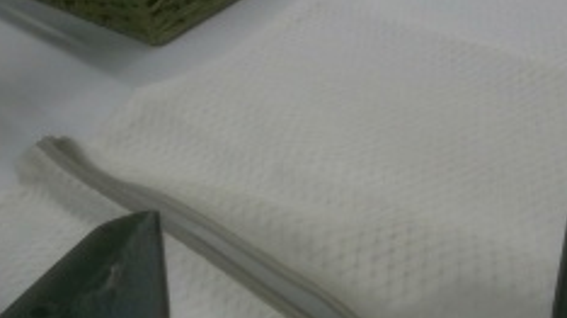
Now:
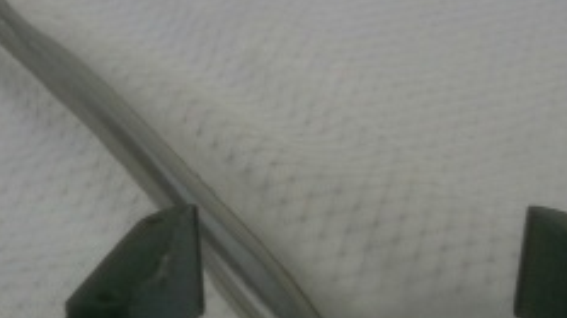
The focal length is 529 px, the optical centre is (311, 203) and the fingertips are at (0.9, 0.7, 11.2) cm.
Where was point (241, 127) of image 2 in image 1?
[283, 209]
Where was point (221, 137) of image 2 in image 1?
[271, 218]
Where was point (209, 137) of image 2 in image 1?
[262, 220]
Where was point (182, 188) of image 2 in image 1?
[248, 258]
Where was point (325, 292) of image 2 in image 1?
[365, 303]
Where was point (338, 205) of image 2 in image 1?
[362, 243]
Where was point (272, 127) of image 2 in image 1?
[305, 208]
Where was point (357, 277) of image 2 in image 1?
[387, 287]
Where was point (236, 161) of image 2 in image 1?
[285, 231]
